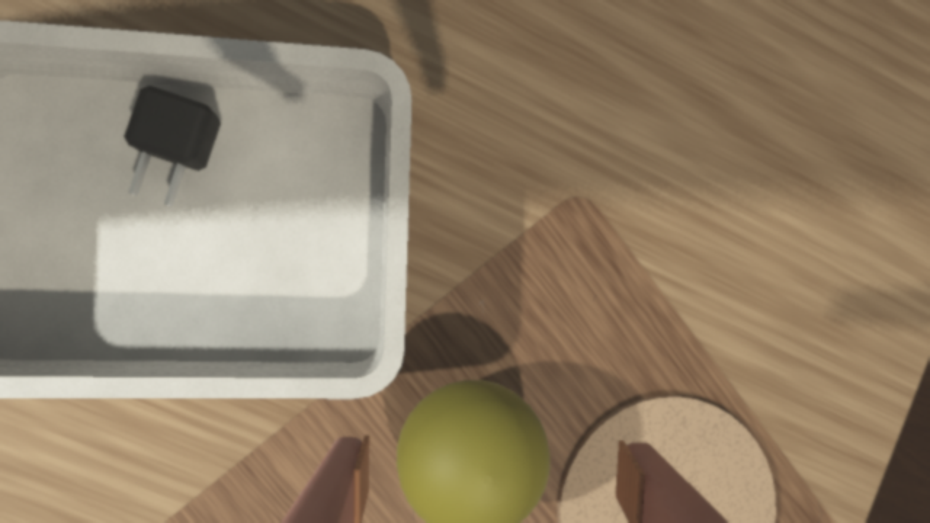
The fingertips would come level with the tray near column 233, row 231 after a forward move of 15 cm.
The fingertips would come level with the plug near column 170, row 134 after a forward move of 13 cm.
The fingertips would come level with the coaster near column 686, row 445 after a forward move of 16 cm.
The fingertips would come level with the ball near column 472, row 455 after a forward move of 10 cm.
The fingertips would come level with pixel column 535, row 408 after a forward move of 16 cm.
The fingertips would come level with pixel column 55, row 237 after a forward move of 14 cm.
